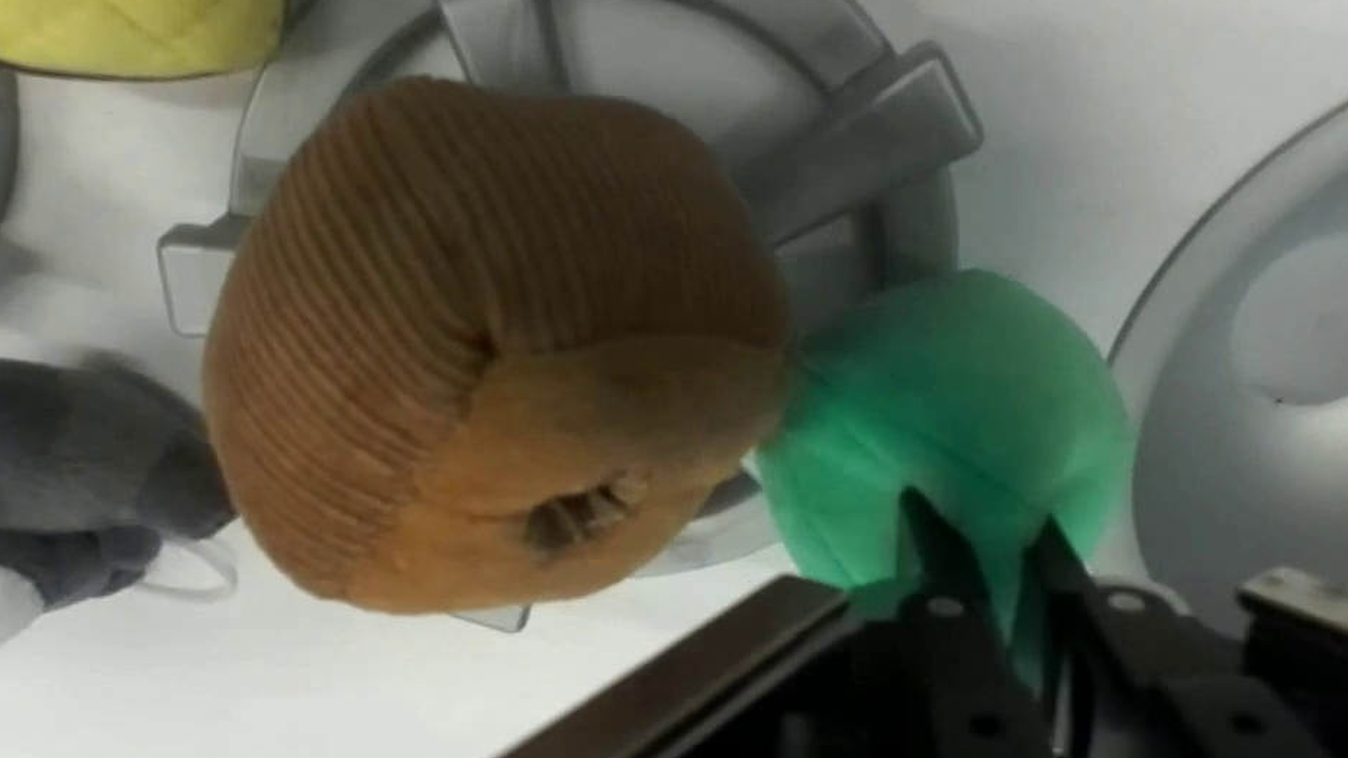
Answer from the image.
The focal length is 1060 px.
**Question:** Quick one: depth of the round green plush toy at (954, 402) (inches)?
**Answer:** 6.1 in.

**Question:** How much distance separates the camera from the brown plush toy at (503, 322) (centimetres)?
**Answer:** 11.9 cm.

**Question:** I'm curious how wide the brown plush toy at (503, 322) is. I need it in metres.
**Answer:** 0.073 m.

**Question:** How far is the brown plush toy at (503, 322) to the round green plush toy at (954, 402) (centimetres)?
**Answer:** 6.7 cm.

